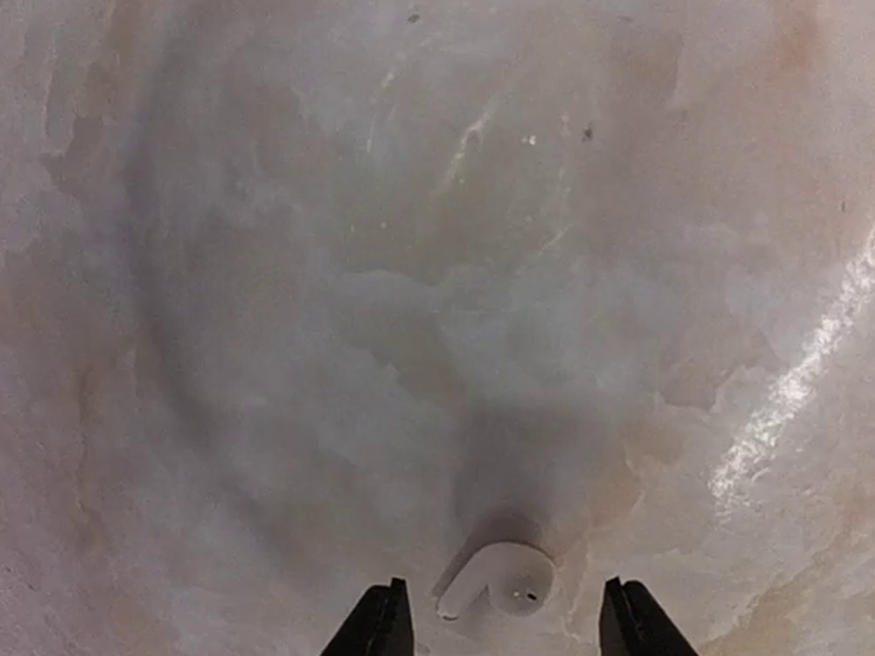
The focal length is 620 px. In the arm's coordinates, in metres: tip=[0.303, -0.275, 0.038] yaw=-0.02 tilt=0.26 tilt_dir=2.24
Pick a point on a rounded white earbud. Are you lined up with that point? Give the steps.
Rounded white earbud: at (516, 575)
Where the gripper would land: (526, 514)
Gap right in the image: about -0.002 m
Gap up in the image: about -0.015 m
Image right, in the arm's axes = (cos(yaw), sin(yaw)) = (cos(-0.02), sin(-0.02)) = (1.000, -0.020)
Image up, in the arm's axes = (-sin(yaw), cos(yaw)) = (0.020, 1.000)
Move = gap right * image right + gap up * image up = -0.002 * (1.000, -0.020) + (-0.015) * (0.020, 1.000) = (-0.002, -0.015) m
Goal = tip + move = (0.303, -0.275) + (-0.002, -0.015) = (0.301, -0.290) m
Length of the move = sqrt((-0.002)^2 + (-0.015)^2) = 0.015 m
Lined up (within 0.02 m)? 0.015 < 0.02, so yes
